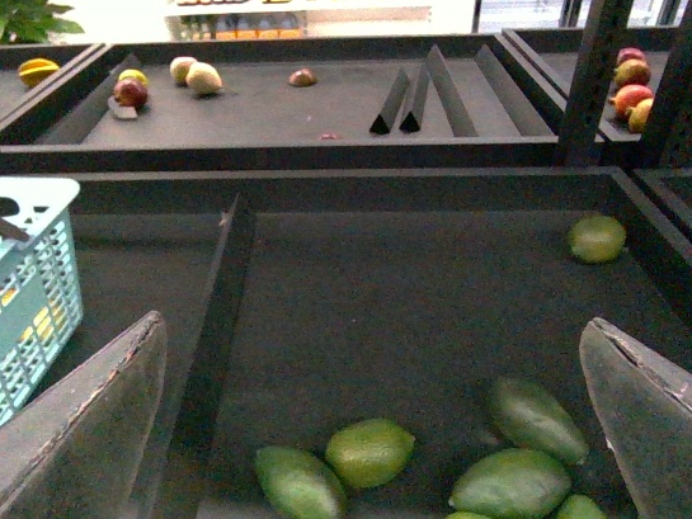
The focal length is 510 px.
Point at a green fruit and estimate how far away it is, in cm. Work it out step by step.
Pixel: (370, 452)
Opposite edges: (339, 477), (399, 425)
Span in the image = √((399 - 339)² + (477 - 425)²) = 79 px
Actual span ≈ 7.2 cm
Depth = focal length × actual span / span in the image = 510 × 7.2 / 79 = 46.5 cm
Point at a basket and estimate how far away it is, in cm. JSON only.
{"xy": [1, 292], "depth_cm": 46.2}
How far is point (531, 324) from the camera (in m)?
0.644
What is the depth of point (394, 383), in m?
0.574
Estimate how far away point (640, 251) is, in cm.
73.4
